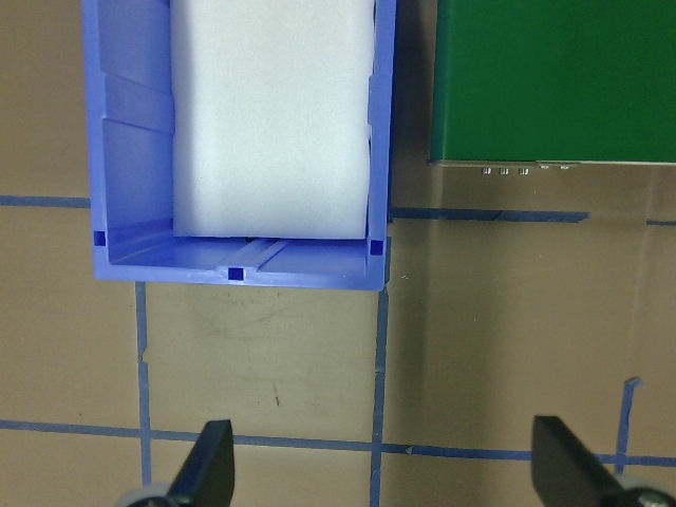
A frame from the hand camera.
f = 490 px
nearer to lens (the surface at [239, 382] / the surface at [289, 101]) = surface at [289, 101]
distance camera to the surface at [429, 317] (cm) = 47
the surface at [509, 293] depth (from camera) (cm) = 46
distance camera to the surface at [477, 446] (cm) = 49
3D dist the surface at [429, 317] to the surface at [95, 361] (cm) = 35
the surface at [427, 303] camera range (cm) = 47
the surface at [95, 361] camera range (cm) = 51
